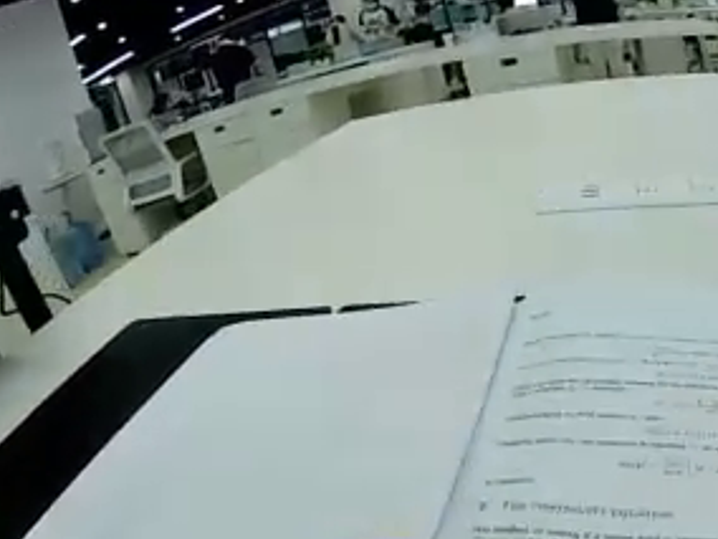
Q1. What distance is point <125, 163> from the camera at? I need it in m. Format: JSON
A1. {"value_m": 3.08}

Q2. Please tell me the depth of point <241, 117> as seen from the camera. I need it in m. Format: JSON
A2. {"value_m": 2.61}

Q3. Camera-wise, point <152, 173> or point <357, 29>, which is closer? Format: JSON
A3. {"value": "point <152, 173>"}

Q4. What's the camera depth reading for point <72, 105>? I need it in m. Format: JSON
A4. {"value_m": 4.15}

